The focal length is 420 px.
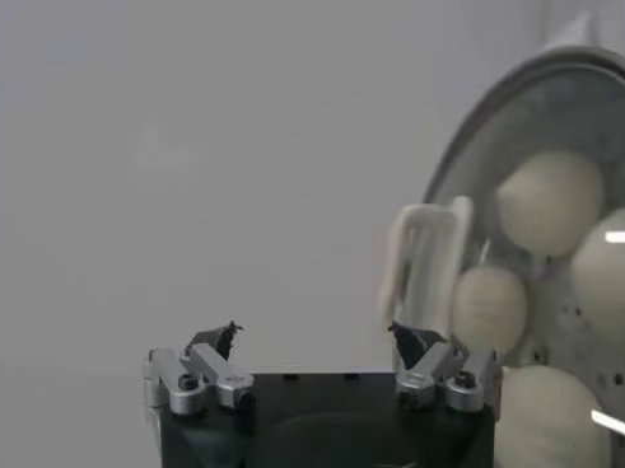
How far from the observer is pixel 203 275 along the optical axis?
0.572 meters

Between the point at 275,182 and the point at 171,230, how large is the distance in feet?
0.528

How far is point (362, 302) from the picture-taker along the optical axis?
0.597 m

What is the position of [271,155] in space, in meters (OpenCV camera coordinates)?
(-0.059, -0.112, 0.601)

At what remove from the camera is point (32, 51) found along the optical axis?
0.569m

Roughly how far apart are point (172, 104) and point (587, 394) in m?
0.569

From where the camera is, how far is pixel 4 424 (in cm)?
51.9

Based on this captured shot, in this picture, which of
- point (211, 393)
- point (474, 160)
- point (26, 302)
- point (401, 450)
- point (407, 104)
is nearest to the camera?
point (401, 450)

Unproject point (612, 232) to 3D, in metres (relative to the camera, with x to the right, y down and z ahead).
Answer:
(0.148, -0.001, 0.212)

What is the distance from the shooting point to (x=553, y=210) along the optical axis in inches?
11.65

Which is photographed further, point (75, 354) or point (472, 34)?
point (472, 34)

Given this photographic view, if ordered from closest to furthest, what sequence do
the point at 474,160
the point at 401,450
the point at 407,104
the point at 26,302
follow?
the point at 401,450, the point at 474,160, the point at 26,302, the point at 407,104

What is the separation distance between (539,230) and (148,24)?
1.905 feet

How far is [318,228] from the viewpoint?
599 millimetres

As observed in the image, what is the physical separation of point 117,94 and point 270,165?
24.0cm

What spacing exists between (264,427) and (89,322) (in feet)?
1.641

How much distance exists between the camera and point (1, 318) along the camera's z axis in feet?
1.746

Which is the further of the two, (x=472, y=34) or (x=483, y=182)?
(x=472, y=34)

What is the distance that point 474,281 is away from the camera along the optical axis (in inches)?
13.64

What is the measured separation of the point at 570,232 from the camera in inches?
11.68

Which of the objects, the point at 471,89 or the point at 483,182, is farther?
the point at 471,89

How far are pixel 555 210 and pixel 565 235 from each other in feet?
0.065

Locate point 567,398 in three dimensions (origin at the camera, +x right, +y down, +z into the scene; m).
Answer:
(0.145, 0.094, 0.244)
